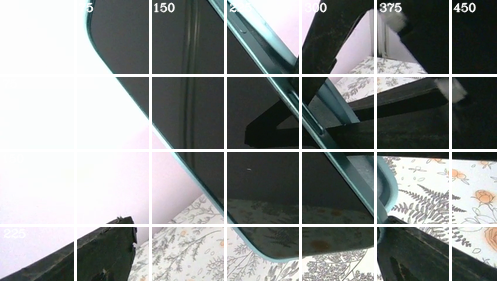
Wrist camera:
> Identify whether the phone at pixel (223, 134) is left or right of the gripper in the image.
left
